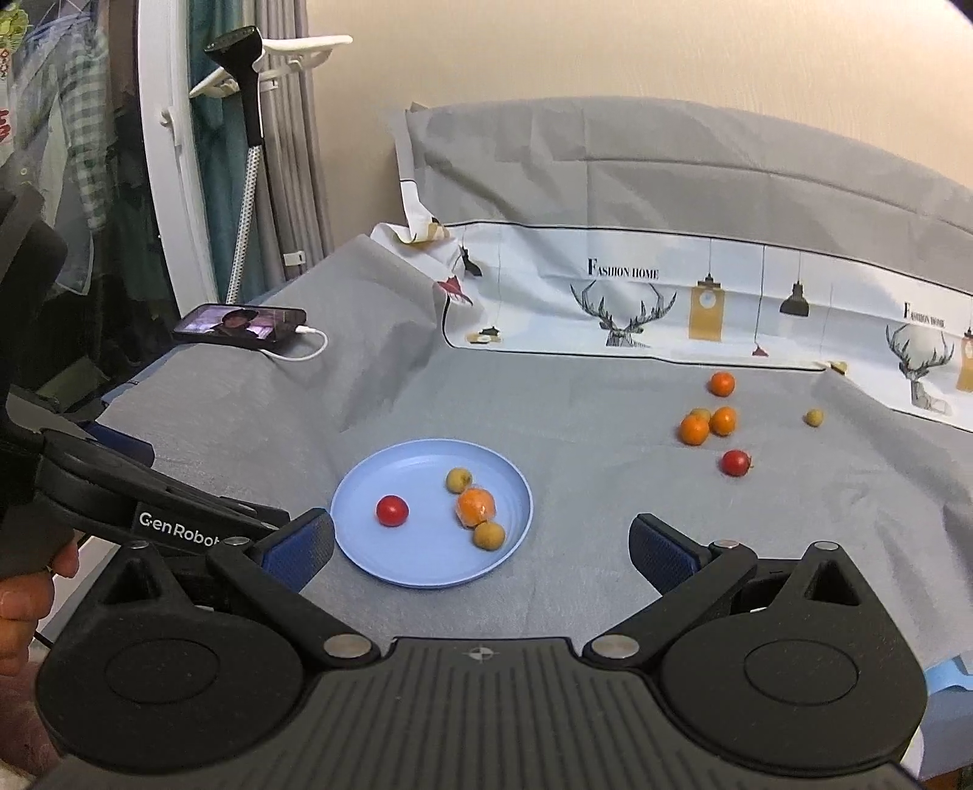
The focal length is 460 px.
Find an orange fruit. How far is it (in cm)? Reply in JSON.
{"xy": [474, 505], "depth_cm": 42.7}
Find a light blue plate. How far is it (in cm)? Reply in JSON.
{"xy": [430, 552], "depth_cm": 41.1}
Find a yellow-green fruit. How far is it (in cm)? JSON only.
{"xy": [488, 536], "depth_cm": 40.7}
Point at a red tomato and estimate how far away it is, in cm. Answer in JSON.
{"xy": [393, 511], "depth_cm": 43.0}
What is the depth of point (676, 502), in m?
0.458
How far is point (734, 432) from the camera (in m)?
0.546
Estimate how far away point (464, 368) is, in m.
0.705
